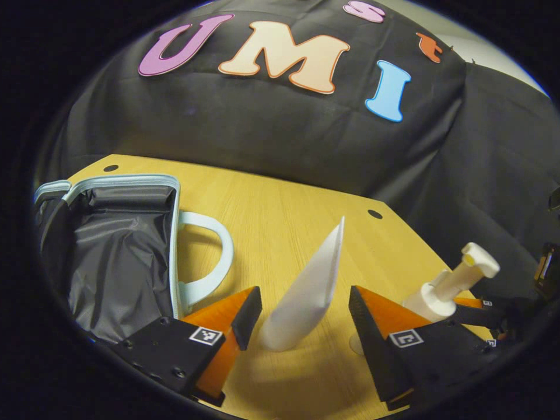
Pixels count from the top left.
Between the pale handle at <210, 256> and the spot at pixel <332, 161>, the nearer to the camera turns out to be the pale handle at <210, 256>.
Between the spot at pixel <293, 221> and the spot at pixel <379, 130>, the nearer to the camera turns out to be the spot at pixel <293, 221>.
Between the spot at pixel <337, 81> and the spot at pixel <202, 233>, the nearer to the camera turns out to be the spot at pixel <202, 233>.
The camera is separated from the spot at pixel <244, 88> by 41 centimetres.
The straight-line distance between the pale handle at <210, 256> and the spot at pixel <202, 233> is 6 centimetres.
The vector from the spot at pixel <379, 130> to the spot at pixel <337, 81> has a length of 23 centimetres.
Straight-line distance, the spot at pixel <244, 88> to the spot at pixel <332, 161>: 38 centimetres.
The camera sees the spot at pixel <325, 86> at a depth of 42 centimetres.
